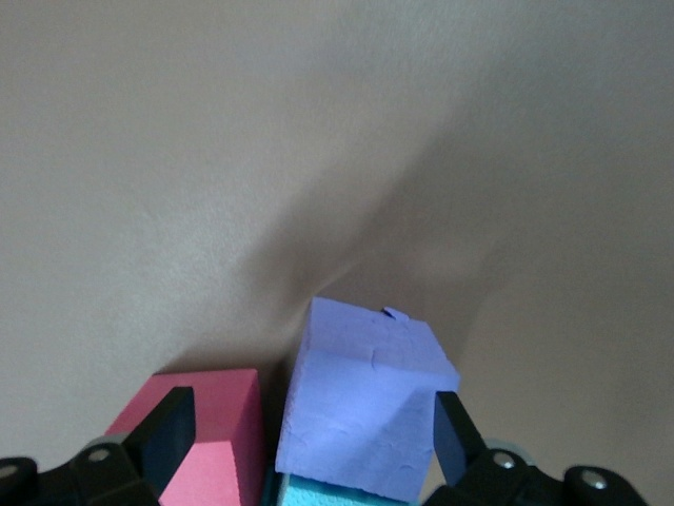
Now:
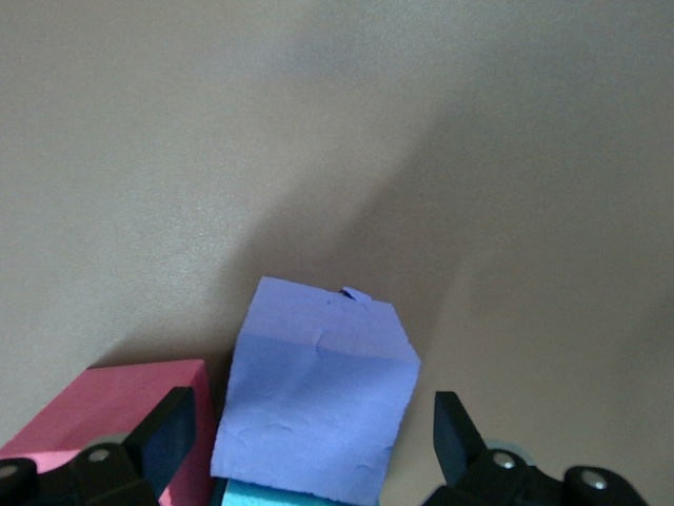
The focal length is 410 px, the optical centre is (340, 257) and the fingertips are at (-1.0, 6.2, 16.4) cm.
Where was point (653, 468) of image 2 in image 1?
[654, 468]
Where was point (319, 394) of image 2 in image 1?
[372, 403]
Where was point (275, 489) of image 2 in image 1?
[330, 485]
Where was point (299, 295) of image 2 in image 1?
[347, 314]
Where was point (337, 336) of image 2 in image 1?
[387, 353]
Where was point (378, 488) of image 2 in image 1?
[419, 486]
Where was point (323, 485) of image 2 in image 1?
[372, 482]
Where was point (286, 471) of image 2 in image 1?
[341, 469]
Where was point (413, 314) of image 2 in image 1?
[445, 332]
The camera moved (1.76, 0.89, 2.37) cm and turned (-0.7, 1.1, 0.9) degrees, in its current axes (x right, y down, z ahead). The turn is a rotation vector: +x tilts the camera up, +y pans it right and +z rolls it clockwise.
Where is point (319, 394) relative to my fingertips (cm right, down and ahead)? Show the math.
Match in image 1: (372, 403)
Lens distortion: small
Without the rotation = (372, 403) rotated by (0.7, -1.1, -0.9) degrees = (366, 397)
Shift in x = 366 − 319 = 47 px
Pixels from centre = 366 − 340 = 26 px
Depth = (focal length × move right − pixels from centre × move ahead) ÷ shift = (410 × 1.76 − 26 × 2.37) ÷ 47 = (721.6 − 61.62) ÷ 47 = 659.98 ÷ 47 = 14.0 cm
Right of the camera = (x − centre x) × depth ÷ focal length = (319 − 340) × 14.0 ÷ 410 = -0.7 cm
Down from the camera = (y − centre y) × depth ÷ focal length = (394 − 257) × 14.0 ÷ 410 = 4.7 cm
Offset = (right, down, depth) − fingertips = (-0.7, 4.7, 14.0) − (-1.0, 6.2, 16.4) = (0.3, -1.5, -2.4) cm
Between the fingers? maybe
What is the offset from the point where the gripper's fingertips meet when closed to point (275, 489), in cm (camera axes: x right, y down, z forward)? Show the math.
Match in image 1: (330, 485)
Lens distortion: small
Without the rotation = (330, 485) rotated by (0.7, -1.1, -0.9) degrees = (326, 479)
Shift in x = 326 − 275 = 51 px
Pixels from centre = 326 − 340 = -14 px
Depth = (focal length × move right − pixels from centre × move ahead) ÷ shift = (410 × 1.76 − (-14) × 2.37) ÷ 51 = (721.6 − (-33.18)) ÷ 51 = 754.78 ÷ 51 = 14.8 cm
Right of the camera = (x − centre x) × depth ÷ focal length = (275 − 340) × 14.8 ÷ 410 = -2.3 cm
Down from the camera = (y − centre y) × depth ÷ focal length = (489 − 257) × 14.8 ÷ 410 = 8.4 cm
Offset = (right, down, depth) − fingertips = (-2.3, 8.4, 14.8) − (-1.0, 6.2, 16.4) = (-1.3, 2.2, -1.6) cm
Between the fingers? no
